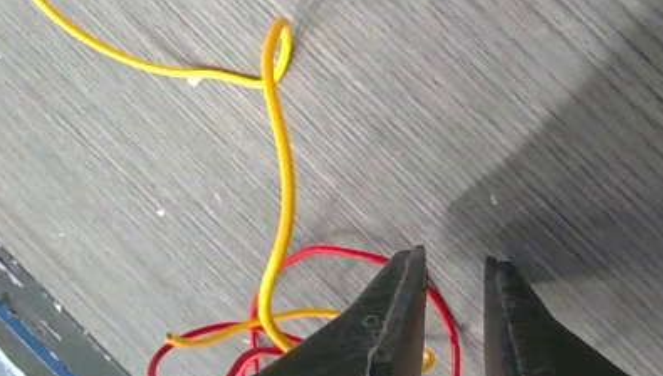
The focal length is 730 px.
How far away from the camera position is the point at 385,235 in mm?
169

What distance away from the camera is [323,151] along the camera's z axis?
16.7 centimetres

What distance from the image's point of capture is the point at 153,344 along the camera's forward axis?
0.296 m

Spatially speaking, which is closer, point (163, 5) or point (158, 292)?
point (163, 5)

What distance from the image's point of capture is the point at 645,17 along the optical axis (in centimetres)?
10.2

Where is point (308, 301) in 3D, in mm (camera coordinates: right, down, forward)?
(-6, 32, 207)

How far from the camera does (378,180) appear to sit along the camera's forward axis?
0.160 meters

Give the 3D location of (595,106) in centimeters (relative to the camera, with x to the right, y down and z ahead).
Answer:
(4.4, -1.4, 11.5)

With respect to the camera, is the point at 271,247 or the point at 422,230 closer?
the point at 422,230

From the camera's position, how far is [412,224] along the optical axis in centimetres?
16.1

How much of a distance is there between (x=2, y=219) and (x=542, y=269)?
0.251m

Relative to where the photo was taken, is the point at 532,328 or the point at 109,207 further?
the point at 109,207

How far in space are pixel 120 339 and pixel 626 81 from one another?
256 millimetres

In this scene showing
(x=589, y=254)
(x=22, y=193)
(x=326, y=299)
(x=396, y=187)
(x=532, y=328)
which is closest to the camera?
(x=532, y=328)

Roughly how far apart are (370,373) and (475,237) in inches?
2.69

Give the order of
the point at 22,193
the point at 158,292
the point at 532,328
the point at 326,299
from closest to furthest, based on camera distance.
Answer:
1. the point at 532,328
2. the point at 326,299
3. the point at 158,292
4. the point at 22,193

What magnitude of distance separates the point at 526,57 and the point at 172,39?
0.094 m

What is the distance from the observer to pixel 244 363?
24.6 cm

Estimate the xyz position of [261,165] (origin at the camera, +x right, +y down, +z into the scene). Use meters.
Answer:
(-0.016, -0.006, 0.185)

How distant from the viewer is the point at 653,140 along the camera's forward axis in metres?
0.111

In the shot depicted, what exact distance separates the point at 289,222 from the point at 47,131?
11.0 cm

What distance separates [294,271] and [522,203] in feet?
0.271

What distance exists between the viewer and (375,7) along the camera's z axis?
5.32 inches
